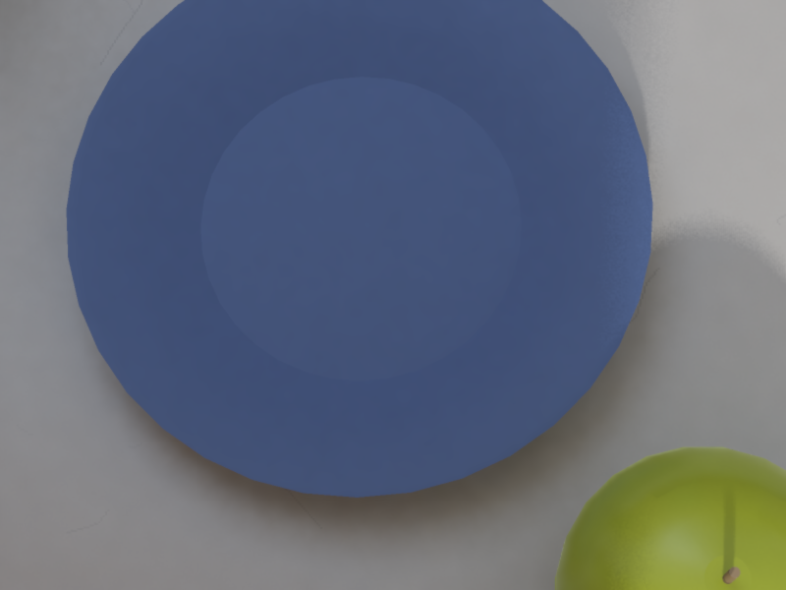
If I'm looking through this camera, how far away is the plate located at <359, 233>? 0.505 metres.
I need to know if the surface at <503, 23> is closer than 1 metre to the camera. Yes.
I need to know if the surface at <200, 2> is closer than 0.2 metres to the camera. No.
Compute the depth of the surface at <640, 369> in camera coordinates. 0.495 metres.
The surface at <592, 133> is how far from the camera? 0.500 metres.
